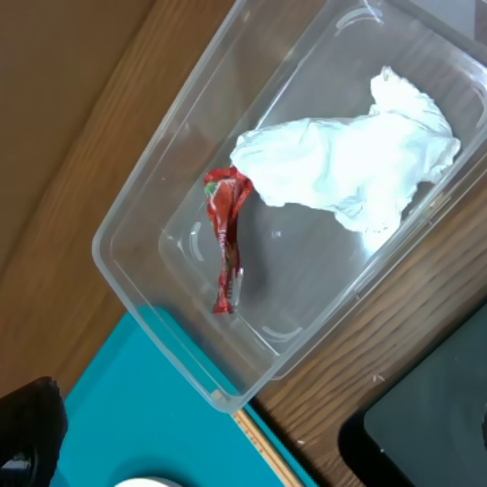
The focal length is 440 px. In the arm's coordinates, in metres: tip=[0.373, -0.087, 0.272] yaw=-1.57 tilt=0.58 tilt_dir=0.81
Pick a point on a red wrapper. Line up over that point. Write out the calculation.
Red wrapper: at (226, 183)
Going straight down, the gripper lands at: (425, 272)
Gap right in the picture ≈ -0.170 m
Gap up in the picture ≈ 0.074 m
Picture right, in the arm's axes = (cos(yaw), sin(yaw)) = (cos(-1.57), sin(-1.57)) = (0.001, -1.000)
Picture up, in the arm's axes = (-sin(yaw), cos(yaw)) = (1.000, 0.001)
Move = gap right · picture right + gap up · picture up = -0.170 · (0.001, -1.000) + 0.074 · (1.000, 0.001) = (0.074, 0.170) m
Goal = tip + move = (0.373, -0.087) + (0.074, 0.170) = (0.447, 0.083) m
Length of the move = √(0.074² + 0.170²) = 0.185 m
Lined up before moving (within 0.02 m)? 0.185 ≥ 0.02, so no
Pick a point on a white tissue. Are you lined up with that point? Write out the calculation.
White tissue: at (344, 167)
Going straight down, the gripper lands at: (425, 272)
Gap right in the picture ≈ -0.057 m
Gap up in the picture ≈ 0.081 m
Picture right, in the arm's axes = (cos(yaw), sin(yaw)) = (cos(-1.57), sin(-1.57)) = (0.001, -1.000)
Picture up, in the arm's axes = (-sin(yaw), cos(yaw)) = (1.000, 0.001)
Move = gap right · picture right + gap up · picture up = -0.057 · (0.001, -1.000) + 0.081 · (1.000, 0.001) = (0.081, 0.057) m
Goal = tip + move = (0.373, -0.087) + (0.081, 0.057) = (0.454, -0.030) m
Length of the move = √(0.081² + 0.057²) = 0.099 m
Lined up (within 0.02 m)? 0.099 ≥ 0.02, so no
